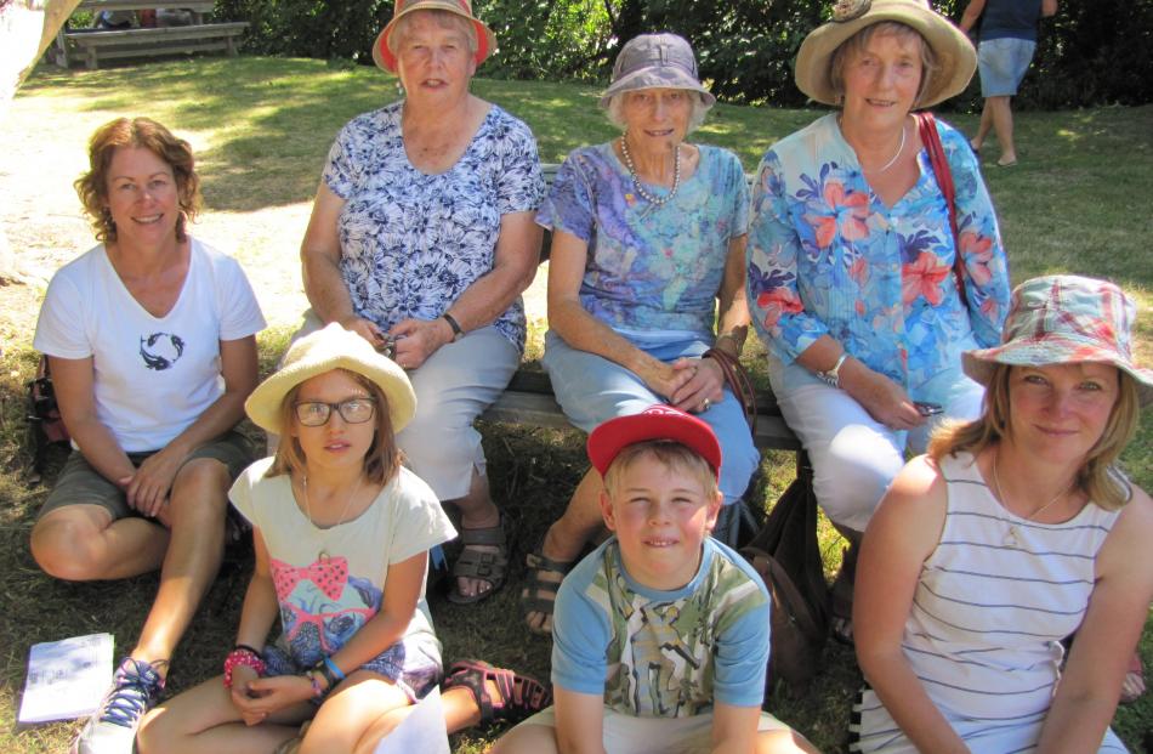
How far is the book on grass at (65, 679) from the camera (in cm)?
291.4
